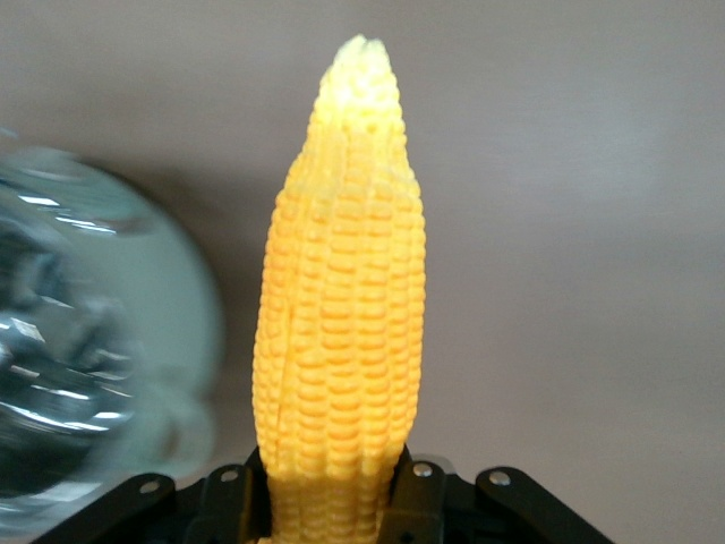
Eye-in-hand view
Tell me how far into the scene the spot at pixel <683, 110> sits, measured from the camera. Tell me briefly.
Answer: Estimated at 32.3cm.
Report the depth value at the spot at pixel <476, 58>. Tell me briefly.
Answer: Depth: 32.8cm.
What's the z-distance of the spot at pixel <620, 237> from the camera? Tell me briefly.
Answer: I'd estimate 34.8cm.
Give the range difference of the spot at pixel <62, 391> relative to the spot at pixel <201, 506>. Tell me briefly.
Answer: Roughly 22.0cm farther from the camera.
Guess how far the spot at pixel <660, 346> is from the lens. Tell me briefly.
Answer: About 36.5cm.
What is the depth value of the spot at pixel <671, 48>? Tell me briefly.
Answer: 31.5cm or so.
